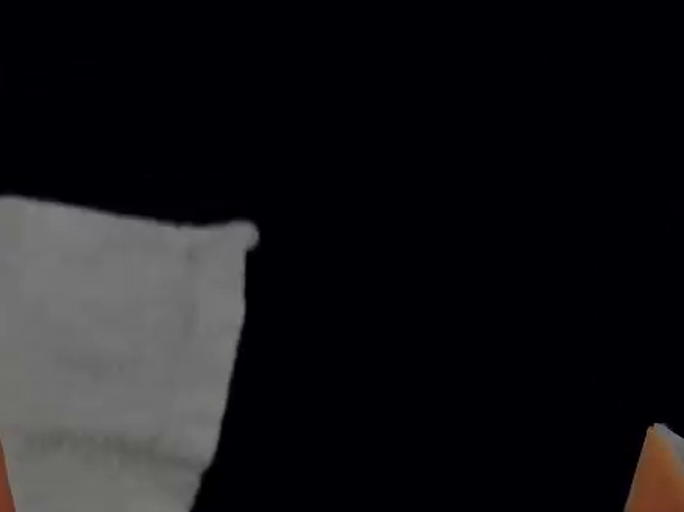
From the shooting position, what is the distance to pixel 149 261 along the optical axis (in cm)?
28.1

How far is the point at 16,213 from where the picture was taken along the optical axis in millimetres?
292

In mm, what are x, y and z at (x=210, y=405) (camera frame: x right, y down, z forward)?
(-39, 44, 254)

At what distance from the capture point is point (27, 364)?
0.856ft

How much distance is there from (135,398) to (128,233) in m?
0.062

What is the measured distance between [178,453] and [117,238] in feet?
0.267

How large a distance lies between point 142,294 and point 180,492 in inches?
2.76

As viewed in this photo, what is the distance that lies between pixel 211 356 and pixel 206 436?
0.085ft

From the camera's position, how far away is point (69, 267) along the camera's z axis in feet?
0.920

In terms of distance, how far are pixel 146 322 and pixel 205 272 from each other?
0.025m

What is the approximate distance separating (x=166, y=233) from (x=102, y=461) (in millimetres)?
83

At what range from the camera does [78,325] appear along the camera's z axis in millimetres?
269

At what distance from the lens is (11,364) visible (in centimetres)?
26.1

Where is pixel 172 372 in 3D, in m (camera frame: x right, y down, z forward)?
(-0.052, 0.035, 0.259)

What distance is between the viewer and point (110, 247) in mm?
284

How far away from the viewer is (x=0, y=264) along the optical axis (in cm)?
28.1

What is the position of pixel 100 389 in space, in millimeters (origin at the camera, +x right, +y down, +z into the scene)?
(-74, 41, 256)

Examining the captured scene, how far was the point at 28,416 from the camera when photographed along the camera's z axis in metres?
0.250
